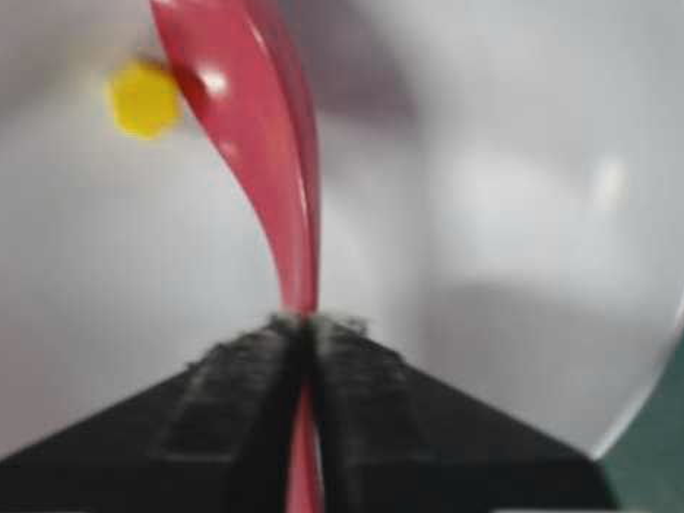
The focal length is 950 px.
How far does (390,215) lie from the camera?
20.3cm

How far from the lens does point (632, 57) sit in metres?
0.16

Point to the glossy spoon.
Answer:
(240,122)

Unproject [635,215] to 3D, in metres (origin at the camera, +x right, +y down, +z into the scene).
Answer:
(0.050, -0.007, 0.164)

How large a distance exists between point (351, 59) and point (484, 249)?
4.7 cm

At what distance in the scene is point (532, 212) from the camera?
18.6cm

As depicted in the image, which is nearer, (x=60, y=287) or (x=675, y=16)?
(x=675, y=16)

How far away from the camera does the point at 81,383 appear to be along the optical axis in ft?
0.61

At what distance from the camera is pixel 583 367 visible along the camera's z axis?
0.549 ft

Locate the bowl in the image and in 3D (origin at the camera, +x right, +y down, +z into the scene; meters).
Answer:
[559,222], at (0.041, -0.006, 0.180)

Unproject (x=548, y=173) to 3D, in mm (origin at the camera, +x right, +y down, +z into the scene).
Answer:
(39, -16, 183)

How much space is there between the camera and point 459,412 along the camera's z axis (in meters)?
0.10

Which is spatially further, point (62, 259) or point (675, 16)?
point (62, 259)

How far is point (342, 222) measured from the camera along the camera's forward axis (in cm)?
20.5

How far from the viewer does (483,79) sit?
191 mm

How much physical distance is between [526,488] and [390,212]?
0.13 metres

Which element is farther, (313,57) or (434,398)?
(313,57)

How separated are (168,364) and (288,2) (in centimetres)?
7.8

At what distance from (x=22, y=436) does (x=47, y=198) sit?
0.161 ft
